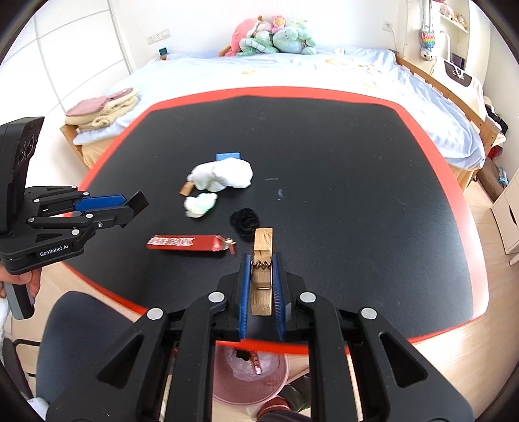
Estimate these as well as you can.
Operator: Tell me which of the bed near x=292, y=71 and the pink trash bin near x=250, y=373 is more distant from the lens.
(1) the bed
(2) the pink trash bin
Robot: (1) the bed
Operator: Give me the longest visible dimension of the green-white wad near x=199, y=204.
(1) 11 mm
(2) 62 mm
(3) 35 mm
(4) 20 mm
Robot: (3) 35 mm
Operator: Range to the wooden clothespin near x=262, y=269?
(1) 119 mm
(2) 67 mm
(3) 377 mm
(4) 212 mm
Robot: (1) 119 mm
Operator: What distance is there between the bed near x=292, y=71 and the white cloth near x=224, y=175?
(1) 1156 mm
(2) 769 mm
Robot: (2) 769 mm
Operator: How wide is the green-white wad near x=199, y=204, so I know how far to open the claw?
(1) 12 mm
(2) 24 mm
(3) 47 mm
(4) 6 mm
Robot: (2) 24 mm
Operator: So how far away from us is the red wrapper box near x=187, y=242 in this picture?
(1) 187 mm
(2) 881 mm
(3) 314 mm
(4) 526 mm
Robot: (1) 187 mm
